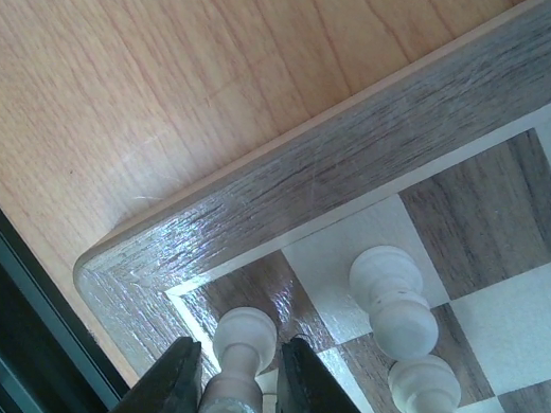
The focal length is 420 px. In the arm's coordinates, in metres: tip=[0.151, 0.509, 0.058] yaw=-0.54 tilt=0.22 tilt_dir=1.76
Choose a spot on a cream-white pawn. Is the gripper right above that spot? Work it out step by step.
Cream-white pawn: at (244, 341)
Spot straight below the gripper: (243, 361)
Error right in the image: about 0.000 m
Error up in the image: about 0.002 m
Image right, in the arm's axes = (cos(yaw), sin(yaw)) = (cos(-0.54), sin(-0.54)) = (0.858, -0.514)
Image up, in the arm's axes = (-sin(yaw), cos(yaw)) = (0.514, 0.858)
Move = error right * image right + error up * image up = 0.000 * (0.858, -0.514) + 0.002 * (0.514, 0.858) = (0.001, 0.002) m
New position = tip + move = (0.151, 0.509) + (0.001, 0.002) = (0.152, 0.511) m
Length of the move = sqrt(0.001^2 + 0.002^2) = 0.002 m
Lined up (within 0.02 m)? 0.002 < 0.02, so yes
